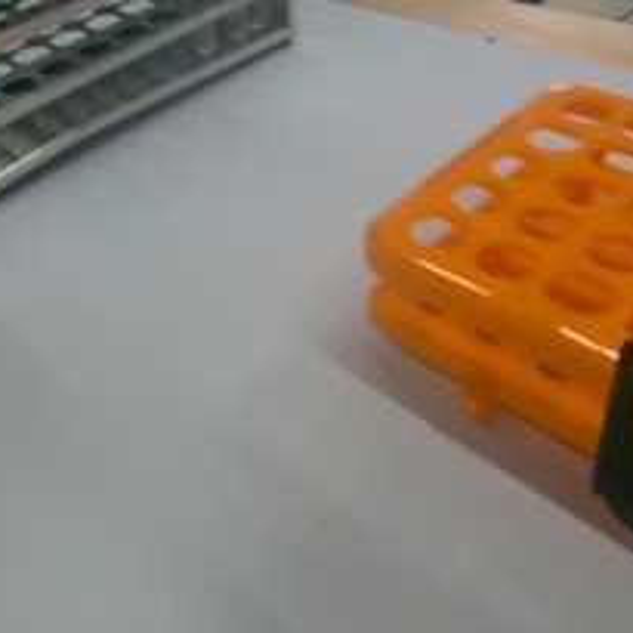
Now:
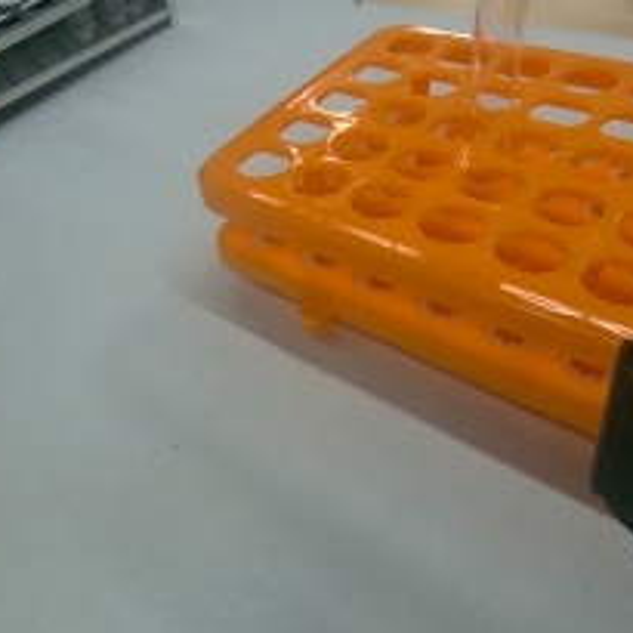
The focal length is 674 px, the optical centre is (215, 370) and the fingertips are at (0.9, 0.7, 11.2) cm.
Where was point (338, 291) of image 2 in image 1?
[506, 376]
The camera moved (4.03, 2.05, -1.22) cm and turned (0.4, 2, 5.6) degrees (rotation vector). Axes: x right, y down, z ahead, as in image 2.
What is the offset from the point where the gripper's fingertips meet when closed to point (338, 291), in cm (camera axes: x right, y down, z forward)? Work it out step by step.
Same point in image 1: (506, 376)
Lens distortion: small
Corrected for the turn = (506, 376) rotated by (-0.4, -2, -5.6) degrees = (478, 354)
Shift in x = 478 - 338 = 140 px
Pixels from centre = 478 - 215 = 263 px
Depth = (focal length * move right - pixels from centre * move ahead) / shift = (674 * 4.03 - 263 * (-1.22)) / 140 = (2716.22 - (-320.86)) / 140 = 3037.08 / 140 = 21.7 cm
Right of the camera = (x - centre x) * depth / focal length = (338 - 215) * 21.7 / 674 = 4.0 cm
Down from the camera = (y - centre y) * depth / focal length = (291 - 370) * 21.7 / 674 = -2.5 cm
From the fingertips = (right, down, depth) - fingertips = (4.0, -2.5, 21.7) - (0.9, 0.7, 11.2) = (3.1, -3.2, 10.5) cm
Between the fingers? no
